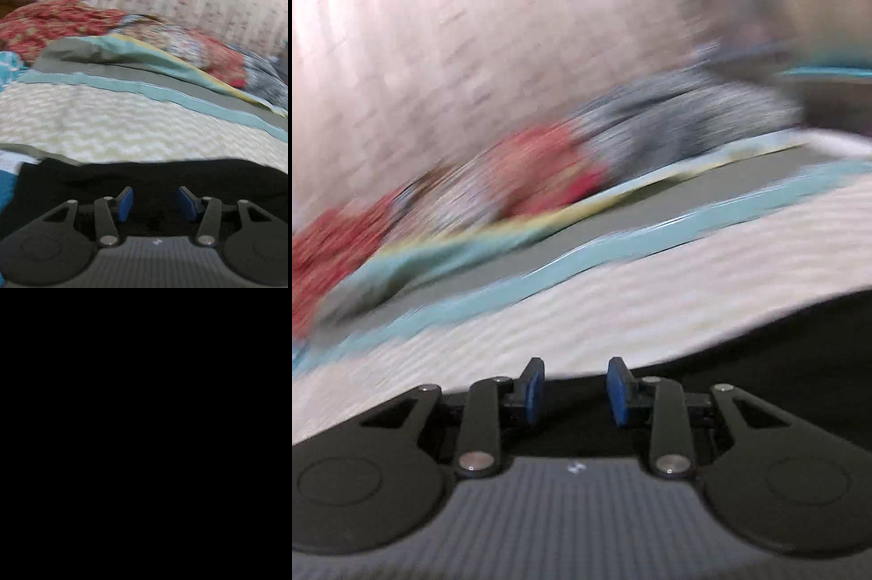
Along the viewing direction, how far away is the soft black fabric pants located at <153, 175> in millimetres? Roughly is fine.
225 mm
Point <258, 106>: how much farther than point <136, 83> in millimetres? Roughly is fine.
113 mm
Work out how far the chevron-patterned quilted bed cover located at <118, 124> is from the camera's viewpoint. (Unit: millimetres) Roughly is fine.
322 mm
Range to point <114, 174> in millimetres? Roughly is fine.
206 mm
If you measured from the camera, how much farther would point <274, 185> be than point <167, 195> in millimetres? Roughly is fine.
41 mm
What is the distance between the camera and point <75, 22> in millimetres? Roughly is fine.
640 mm
